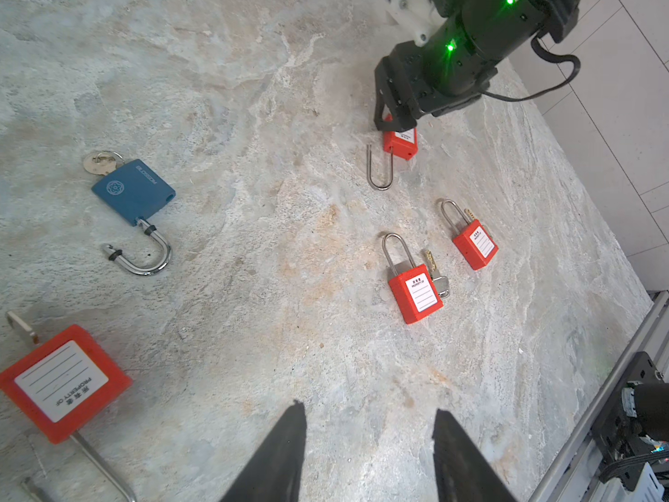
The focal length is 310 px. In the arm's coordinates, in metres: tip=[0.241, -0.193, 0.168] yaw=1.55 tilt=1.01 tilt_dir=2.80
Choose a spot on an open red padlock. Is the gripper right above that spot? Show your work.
Open red padlock: pixel (400, 142)
Spot straight below the gripper: (262, 417)
Offset right in the picture ≈ 0.118 m
Offset up in the picture ≈ 0.272 m
Picture right, in the arm's axes = (cos(yaw), sin(yaw)) = (cos(1.55), sin(1.55)) = (0.021, 1.000)
Picture up, in the arm's axes = (-sin(yaw), cos(yaw)) = (-1.000, 0.021)
Move = offset right × picture right + offset up × picture up = 0.118 × (0.021, 1.000) + 0.272 × (-1.000, 0.021) = (-0.270, 0.124) m
Target = tip + move = (0.241, -0.193) + (-0.270, 0.124) = (-0.029, -0.069) m
Distance to move = √((-0.270)² + 0.124²) = 0.297 m
Lined up (within 0.02 m)? 0.297 ≥ 0.02, so no
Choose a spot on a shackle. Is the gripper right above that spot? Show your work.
Shackle: pixel (380, 171)
Spot straight below the gripper: (262, 417)
Offset right in the picture ≈ 0.100 m
Offset up in the picture ≈ 0.238 m
Picture right, in the arm's axes = (cos(yaw), sin(yaw)) = (cos(1.55), sin(1.55)) = (0.021, 1.000)
Picture up, in the arm's axes = (-sin(yaw), cos(yaw)) = (-1.000, 0.021)
Move = offset right × picture right + offset up × picture up = 0.100 × (0.021, 1.000) + 0.238 × (-1.000, 0.021) = (-0.236, 0.105) m
Target = tip + move = (0.241, -0.193) + (-0.236, 0.105) = (0.005, -0.088) m
Distance to move = √((-0.236)² + 0.105²) = 0.258 m
Lined up (within 0.02 m)? 0.258 ≥ 0.02, so no
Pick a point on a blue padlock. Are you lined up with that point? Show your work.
Blue padlock: pixel (133, 189)
Spot straight below the gripper: (262, 417)
Offset right in the picture ≈ -0.114 m
Offset up in the picture ≈ 0.140 m
Picture right, in the arm's axes = (cos(yaw), sin(yaw)) = (cos(1.55), sin(1.55)) = (0.021, 1.000)
Picture up, in the arm's axes = (-sin(yaw), cos(yaw)) = (-1.000, 0.021)
Move = offset right × picture right + offset up × picture up = -0.114 × (0.021, 1.000) + 0.140 × (-1.000, 0.021) = (-0.142, -0.111) m
Target = tip + move = (0.241, -0.193) + (-0.142, -0.111) = (0.099, -0.304) m
Distance to move = √((-0.142)² + (-0.111)²) = 0.180 m
Lined up (within 0.02 m)? 0.180 ≥ 0.02, so no
